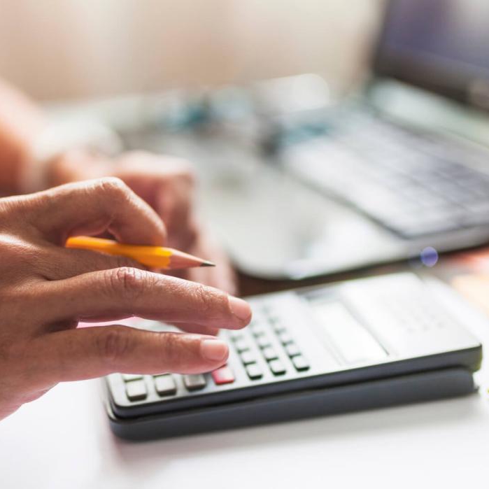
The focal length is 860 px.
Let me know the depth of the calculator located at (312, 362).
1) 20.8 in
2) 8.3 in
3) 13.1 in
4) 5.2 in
3)
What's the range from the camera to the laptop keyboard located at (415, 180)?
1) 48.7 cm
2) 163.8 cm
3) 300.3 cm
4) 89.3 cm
1)
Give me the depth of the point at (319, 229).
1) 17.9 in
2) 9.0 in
1)
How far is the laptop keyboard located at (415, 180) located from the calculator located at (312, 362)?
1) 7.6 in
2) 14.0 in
1)
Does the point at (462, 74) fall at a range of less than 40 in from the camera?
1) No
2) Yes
2)
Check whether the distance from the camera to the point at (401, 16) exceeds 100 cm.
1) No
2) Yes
1)
